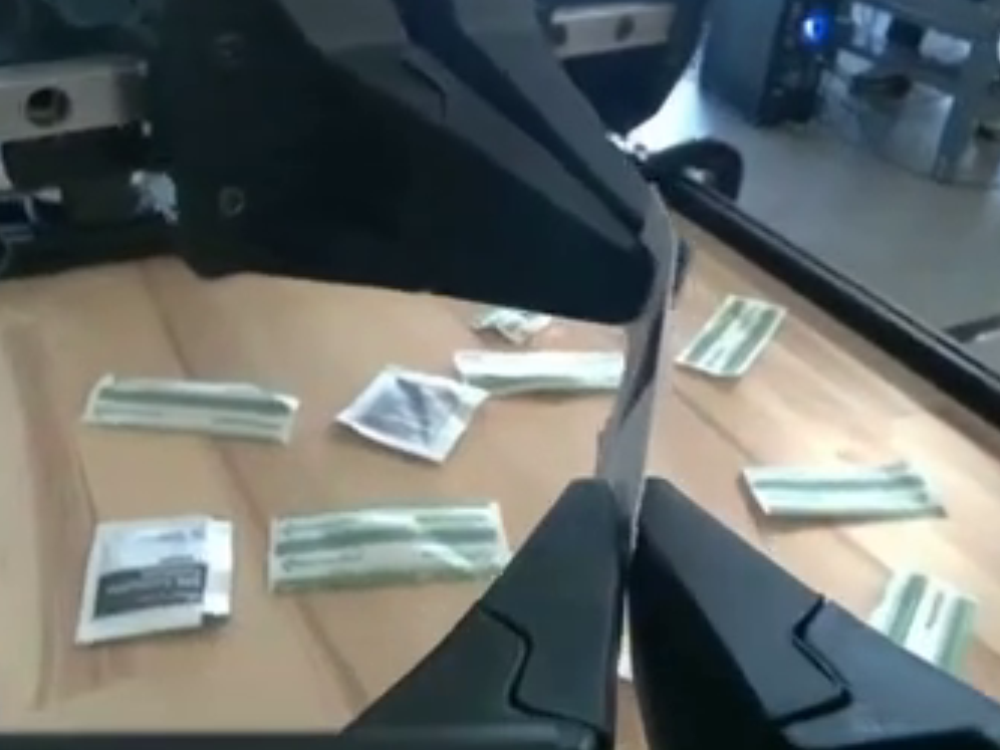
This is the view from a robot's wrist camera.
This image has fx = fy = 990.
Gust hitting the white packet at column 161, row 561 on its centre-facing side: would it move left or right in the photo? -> left
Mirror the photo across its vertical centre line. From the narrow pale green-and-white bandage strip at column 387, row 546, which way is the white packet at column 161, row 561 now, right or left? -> right
